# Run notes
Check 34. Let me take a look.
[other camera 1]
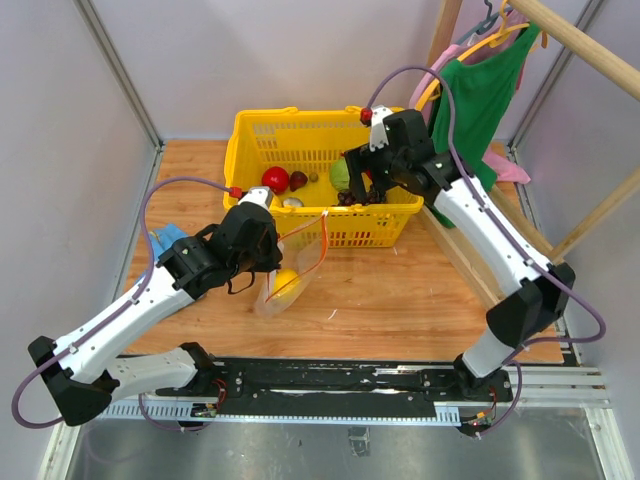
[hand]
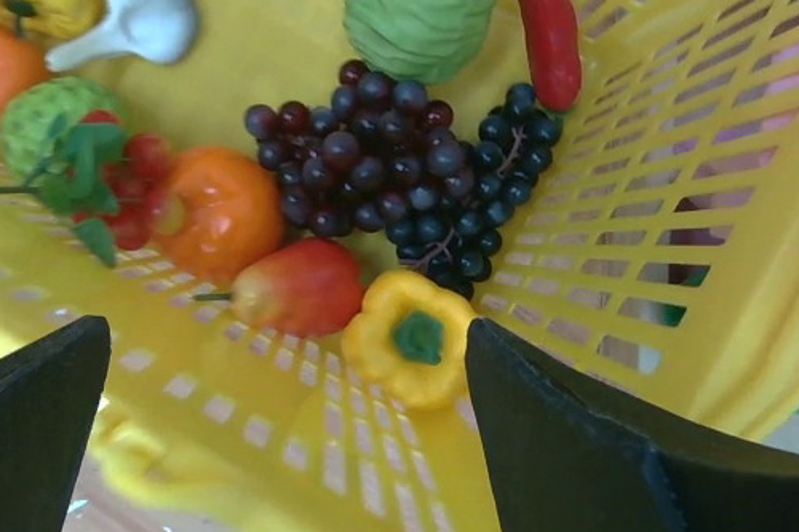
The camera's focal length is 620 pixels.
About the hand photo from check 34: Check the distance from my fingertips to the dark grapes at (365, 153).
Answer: Approximately 21.8 cm.
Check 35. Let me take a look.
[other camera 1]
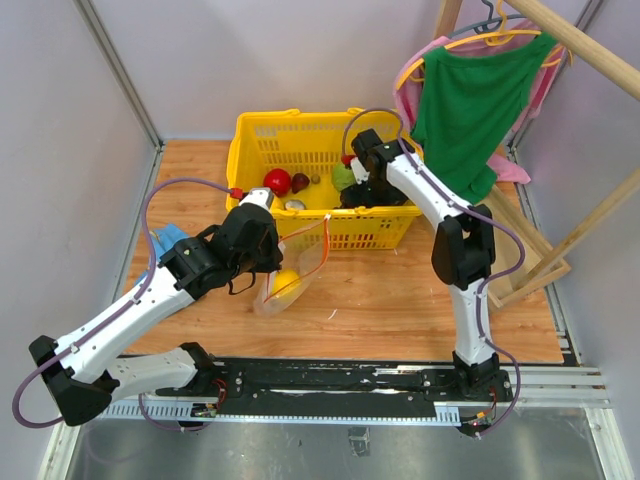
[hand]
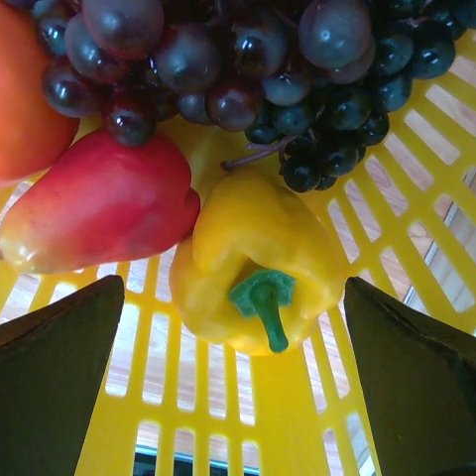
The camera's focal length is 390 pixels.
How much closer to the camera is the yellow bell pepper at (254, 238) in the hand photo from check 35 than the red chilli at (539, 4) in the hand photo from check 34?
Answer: 20.8 cm.
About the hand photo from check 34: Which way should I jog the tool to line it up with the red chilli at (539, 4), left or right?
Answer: Right.
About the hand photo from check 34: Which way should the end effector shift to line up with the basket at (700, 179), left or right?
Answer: Right.
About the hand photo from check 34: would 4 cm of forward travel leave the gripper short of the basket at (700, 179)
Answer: Yes.
